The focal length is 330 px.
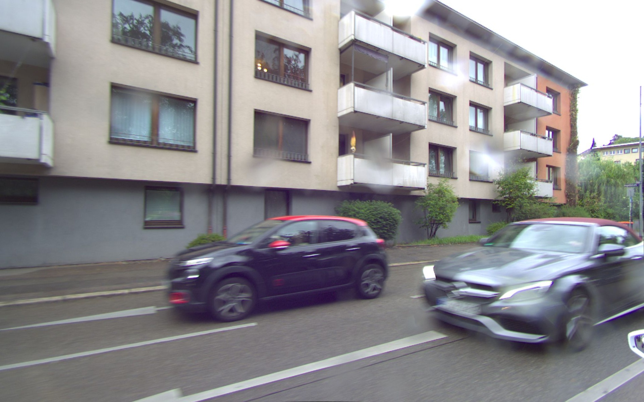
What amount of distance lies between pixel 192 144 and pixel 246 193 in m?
2.41

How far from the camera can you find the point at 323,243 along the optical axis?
5.73 meters

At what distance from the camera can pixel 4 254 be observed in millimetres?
8370

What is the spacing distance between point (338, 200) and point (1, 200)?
10460mm

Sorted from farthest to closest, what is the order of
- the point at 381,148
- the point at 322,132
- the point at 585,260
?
the point at 381,148 → the point at 322,132 → the point at 585,260

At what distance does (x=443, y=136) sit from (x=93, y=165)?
15637 mm

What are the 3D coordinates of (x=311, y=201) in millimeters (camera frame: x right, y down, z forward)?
(-526, -84, 13520)

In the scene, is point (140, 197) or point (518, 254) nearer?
point (518, 254)

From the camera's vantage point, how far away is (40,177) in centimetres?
877

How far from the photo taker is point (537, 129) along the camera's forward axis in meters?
23.7

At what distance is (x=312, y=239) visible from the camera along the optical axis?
6059 millimetres

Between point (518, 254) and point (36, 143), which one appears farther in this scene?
point (36, 143)

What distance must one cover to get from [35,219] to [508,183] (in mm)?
20679

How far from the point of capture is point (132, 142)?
9.60 m

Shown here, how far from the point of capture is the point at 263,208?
12.9 metres

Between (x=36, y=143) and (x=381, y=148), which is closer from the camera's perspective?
(x=36, y=143)

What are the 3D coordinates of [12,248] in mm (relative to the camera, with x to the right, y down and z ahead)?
(-8006, 1114, 8467)

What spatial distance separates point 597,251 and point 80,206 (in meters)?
11.6

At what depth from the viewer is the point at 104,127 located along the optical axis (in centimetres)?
924

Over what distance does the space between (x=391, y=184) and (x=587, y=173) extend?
32.0 meters

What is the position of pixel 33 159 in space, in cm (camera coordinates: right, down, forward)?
(-712, -103, 808)

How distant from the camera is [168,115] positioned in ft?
34.7

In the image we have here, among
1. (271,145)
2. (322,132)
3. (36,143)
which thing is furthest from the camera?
(322,132)
